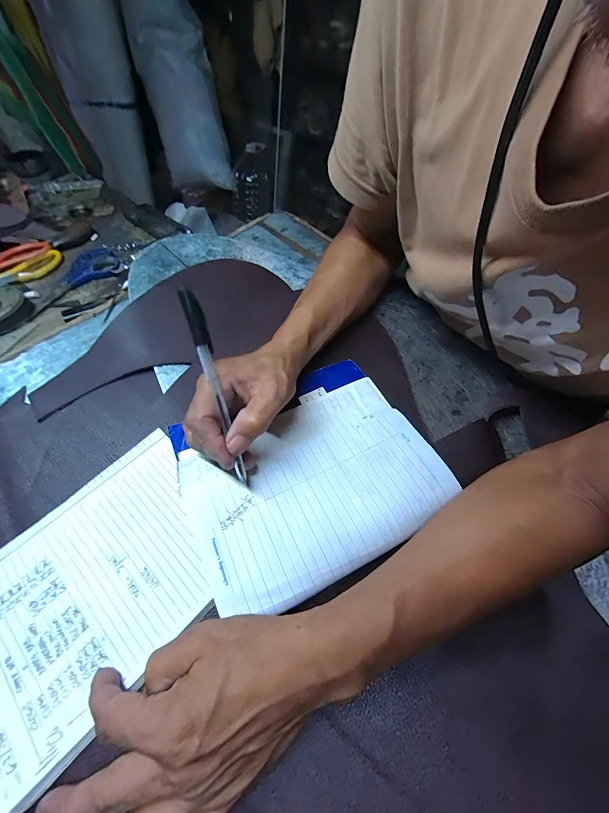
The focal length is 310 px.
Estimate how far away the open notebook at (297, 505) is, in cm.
28.1
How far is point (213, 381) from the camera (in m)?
0.241
